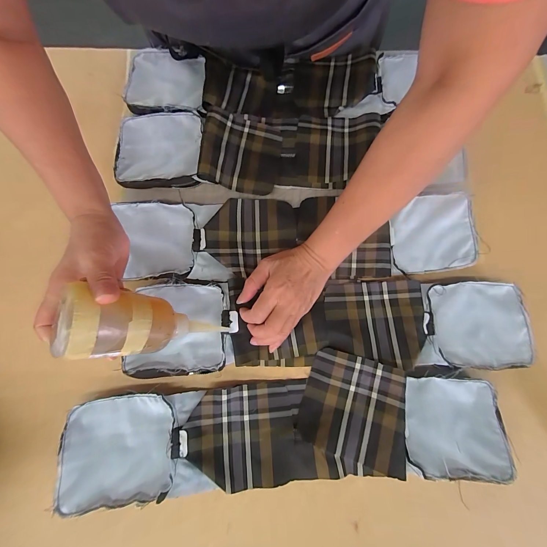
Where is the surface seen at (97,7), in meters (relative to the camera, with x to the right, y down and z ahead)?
(-0.521, -0.786, 0.796)

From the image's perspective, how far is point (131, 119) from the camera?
0.419 metres

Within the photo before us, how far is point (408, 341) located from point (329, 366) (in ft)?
0.359

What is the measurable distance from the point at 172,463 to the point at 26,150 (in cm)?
37.9

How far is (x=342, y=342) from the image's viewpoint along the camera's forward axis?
358 millimetres

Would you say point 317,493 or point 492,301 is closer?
point 317,493

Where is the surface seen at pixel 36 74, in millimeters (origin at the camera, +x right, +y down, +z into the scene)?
(-250, -210, 283)

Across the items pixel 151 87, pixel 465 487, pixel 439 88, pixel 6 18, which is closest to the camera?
pixel 439 88

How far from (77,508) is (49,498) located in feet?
0.226

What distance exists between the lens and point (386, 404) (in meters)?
0.328

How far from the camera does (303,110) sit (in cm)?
45.0

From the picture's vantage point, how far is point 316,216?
15.70 inches

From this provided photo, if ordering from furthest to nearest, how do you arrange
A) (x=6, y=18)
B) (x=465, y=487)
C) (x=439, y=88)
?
(x=465, y=487), (x=6, y=18), (x=439, y=88)

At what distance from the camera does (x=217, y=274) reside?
38.0 centimetres

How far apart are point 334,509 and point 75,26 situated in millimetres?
1262

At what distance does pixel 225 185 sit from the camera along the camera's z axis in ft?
1.313

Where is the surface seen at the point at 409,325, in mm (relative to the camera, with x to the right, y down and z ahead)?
(181, 69, 358)

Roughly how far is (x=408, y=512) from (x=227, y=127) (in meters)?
0.575

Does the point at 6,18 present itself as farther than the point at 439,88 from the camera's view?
Yes

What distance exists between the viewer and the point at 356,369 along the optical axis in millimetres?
347

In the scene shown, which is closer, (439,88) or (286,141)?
(439,88)

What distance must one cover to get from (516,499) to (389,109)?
1.852 ft

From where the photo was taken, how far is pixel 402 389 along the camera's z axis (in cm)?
32.9
